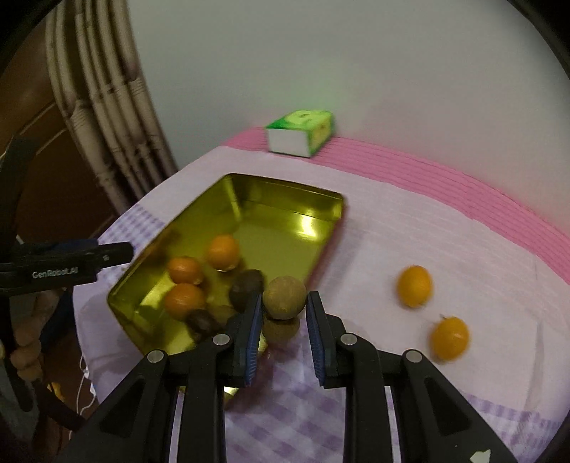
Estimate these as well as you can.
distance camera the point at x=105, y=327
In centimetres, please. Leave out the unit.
19.5

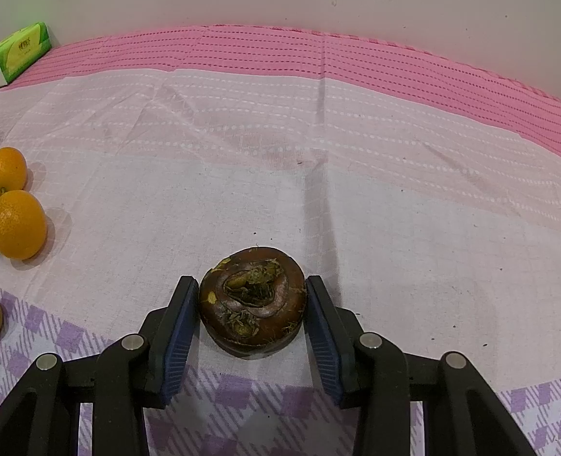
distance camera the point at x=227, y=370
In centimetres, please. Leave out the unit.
10.6

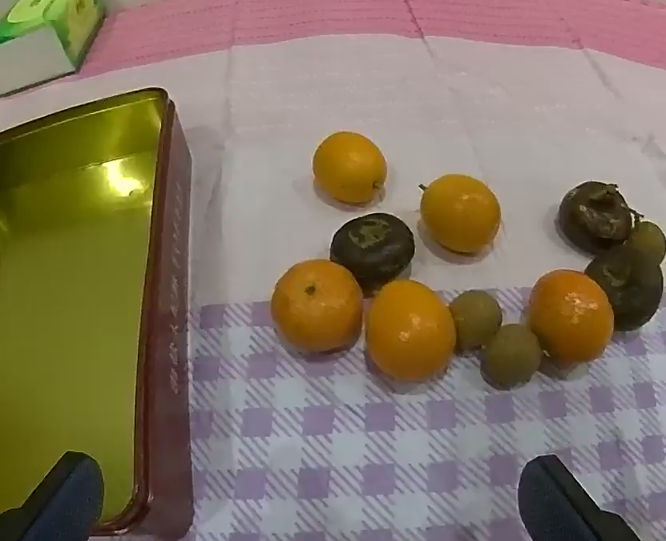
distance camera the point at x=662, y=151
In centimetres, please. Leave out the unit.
28.6

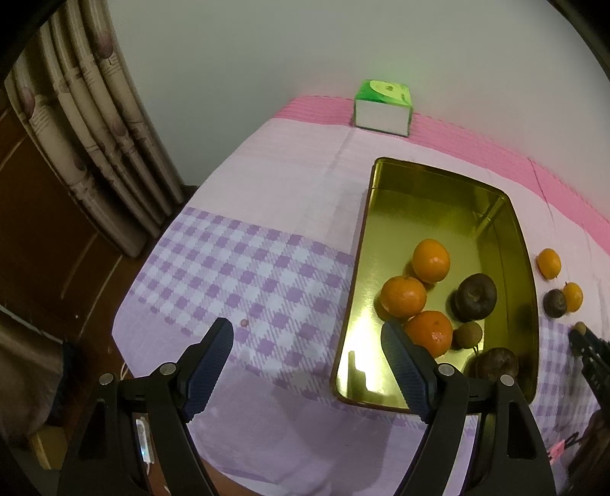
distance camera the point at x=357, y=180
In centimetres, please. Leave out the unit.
27.7

